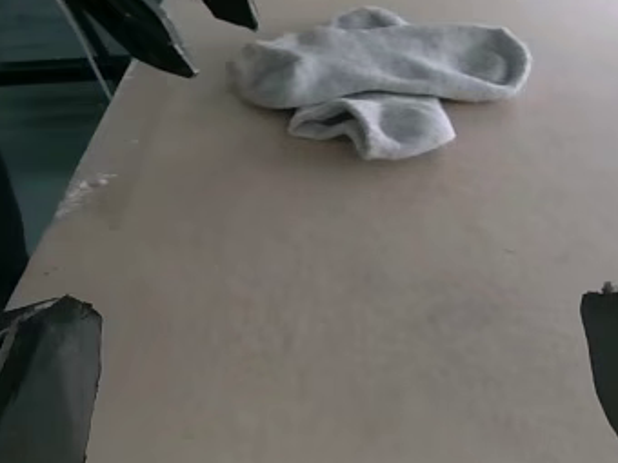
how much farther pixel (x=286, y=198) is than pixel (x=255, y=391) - 9.0 cm
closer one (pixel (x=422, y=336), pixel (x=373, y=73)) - pixel (x=422, y=336)
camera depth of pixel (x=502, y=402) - 23.9 cm
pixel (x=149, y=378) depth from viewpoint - 24.4 cm
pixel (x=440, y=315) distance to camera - 27.3 cm
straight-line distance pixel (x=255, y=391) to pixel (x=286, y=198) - 11.4 cm
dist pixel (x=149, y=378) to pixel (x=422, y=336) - 10.0 cm
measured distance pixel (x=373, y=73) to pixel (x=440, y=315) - 19.3 cm
